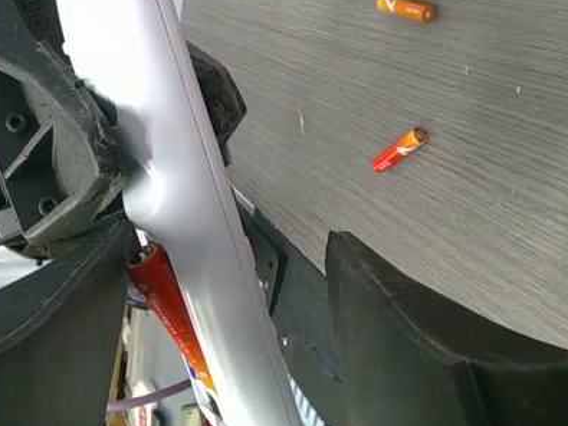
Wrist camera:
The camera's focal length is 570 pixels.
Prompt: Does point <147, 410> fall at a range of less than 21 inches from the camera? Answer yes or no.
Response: No

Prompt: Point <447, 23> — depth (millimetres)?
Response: Roughly 307 millimetres.

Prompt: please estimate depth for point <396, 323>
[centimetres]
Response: Looks like 8.7 centimetres.

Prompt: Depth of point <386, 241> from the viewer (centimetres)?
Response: I'd estimate 36.7 centimetres.

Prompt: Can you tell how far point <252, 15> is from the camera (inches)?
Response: Close to 19.9 inches.

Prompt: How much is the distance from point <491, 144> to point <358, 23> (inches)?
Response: They're about 5.3 inches apart.

